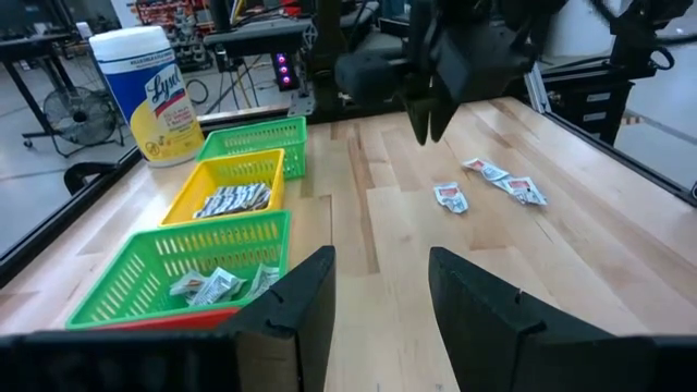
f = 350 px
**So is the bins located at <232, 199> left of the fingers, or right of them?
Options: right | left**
left

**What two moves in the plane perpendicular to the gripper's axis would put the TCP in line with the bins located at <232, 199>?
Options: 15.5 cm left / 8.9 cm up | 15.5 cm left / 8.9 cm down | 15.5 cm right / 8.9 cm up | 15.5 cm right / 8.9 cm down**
15.5 cm left / 8.9 cm down

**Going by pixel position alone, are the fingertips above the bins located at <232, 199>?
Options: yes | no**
no

